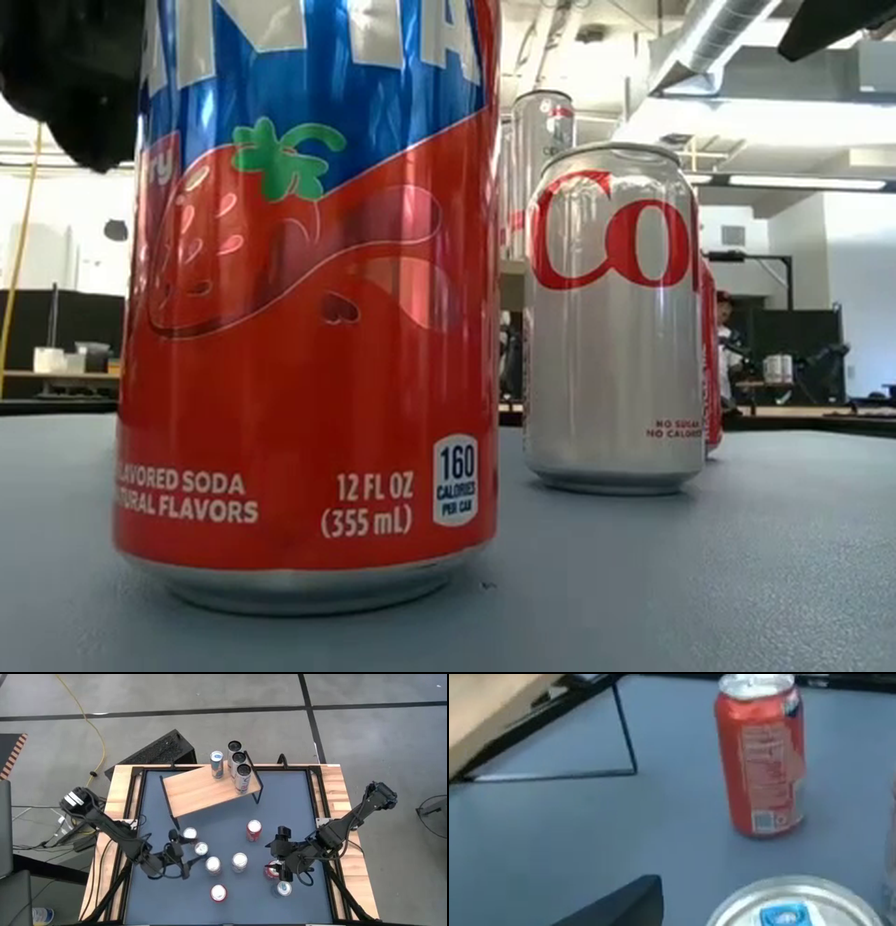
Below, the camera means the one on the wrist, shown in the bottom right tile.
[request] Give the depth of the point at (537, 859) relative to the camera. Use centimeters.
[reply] 43.1 cm
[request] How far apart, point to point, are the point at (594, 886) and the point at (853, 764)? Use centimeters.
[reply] 28.5 cm
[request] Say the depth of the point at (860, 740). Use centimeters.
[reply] 49.4 cm
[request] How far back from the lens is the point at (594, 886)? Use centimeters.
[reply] 38.4 cm
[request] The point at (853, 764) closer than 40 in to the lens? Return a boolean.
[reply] true
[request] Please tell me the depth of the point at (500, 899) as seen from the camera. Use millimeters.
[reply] 390 mm
